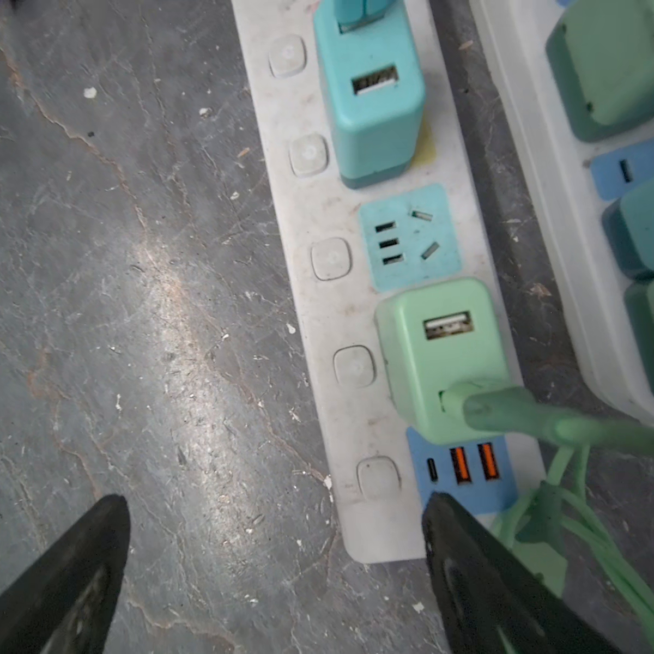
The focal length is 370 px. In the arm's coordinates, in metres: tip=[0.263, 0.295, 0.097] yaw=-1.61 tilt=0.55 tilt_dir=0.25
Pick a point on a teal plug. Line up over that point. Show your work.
Teal plug: at (374, 94)
Where the gripper would land: (310, 439)
Offset right in the picture ≈ 0.027 m
Offset up in the picture ≈ 0.111 m
Picture right, in the arm's axes = (cos(yaw), sin(yaw)) = (cos(-1.61), sin(-1.61)) = (-0.039, -0.999)
Picture up, in the arm's axes = (-sin(yaw), cos(yaw)) = (0.999, -0.039)
Move = offset right * picture right + offset up * picture up = 0.027 * (-0.039, -0.999) + 0.111 * (0.999, -0.039) = (0.110, -0.031) m
Goal = tip + move = (0.263, 0.295) + (0.110, -0.031) = (0.373, 0.264) m
Distance to move = sqrt(0.110^2 + (-0.031)^2) = 0.114 m
Lined up before moving (within 0.02 m)? 0.114 >= 0.02, so no
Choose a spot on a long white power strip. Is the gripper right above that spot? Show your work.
Long white power strip: at (316, 205)
Where the gripper would land: (310, 439)
Offset right in the picture ≈ 0.006 m
Offset up in the picture ≈ 0.097 m
Picture right, in the arm's axes = (cos(yaw), sin(yaw)) = (cos(-1.61), sin(-1.61)) = (-0.039, -0.999)
Picture up, in the arm's axes = (-sin(yaw), cos(yaw)) = (0.999, -0.039)
Move = offset right * picture right + offset up * picture up = 0.006 * (-0.039, -0.999) + 0.097 * (0.999, -0.039) = (0.097, -0.010) m
Goal = tip + move = (0.263, 0.295) + (0.097, -0.010) = (0.360, 0.285) m
Distance to move = sqrt(0.097^2 + (-0.010)^2) = 0.098 m
Lined up (within 0.02 m)? 0.098 >= 0.02, so no
